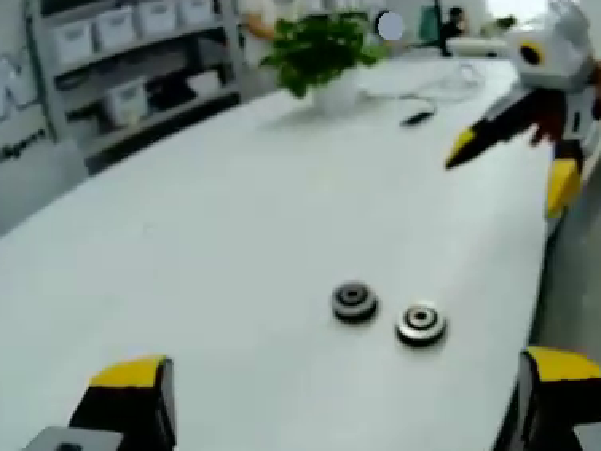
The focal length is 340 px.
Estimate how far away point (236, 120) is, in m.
1.155
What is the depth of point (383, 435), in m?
0.200
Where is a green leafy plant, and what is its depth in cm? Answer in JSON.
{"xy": [316, 48], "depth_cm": 83.6}
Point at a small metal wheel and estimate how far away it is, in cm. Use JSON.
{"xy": [354, 303], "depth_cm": 30.1}
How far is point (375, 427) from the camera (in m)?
0.207
